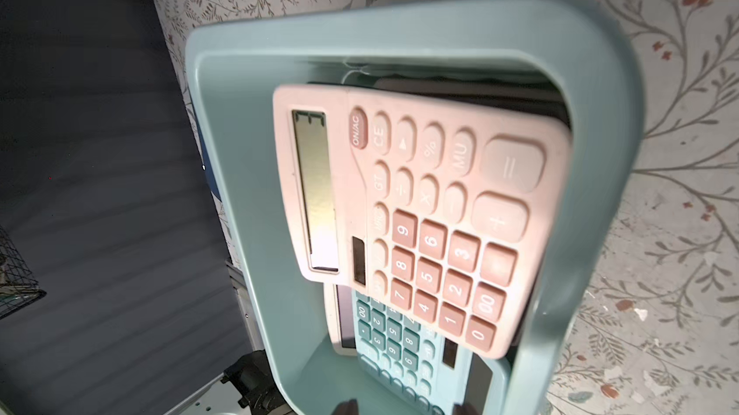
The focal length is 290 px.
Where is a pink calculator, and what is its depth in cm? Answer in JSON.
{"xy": [421, 184], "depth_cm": 13.7}
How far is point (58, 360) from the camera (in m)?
0.499
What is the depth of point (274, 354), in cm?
27.2
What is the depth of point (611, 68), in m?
0.064
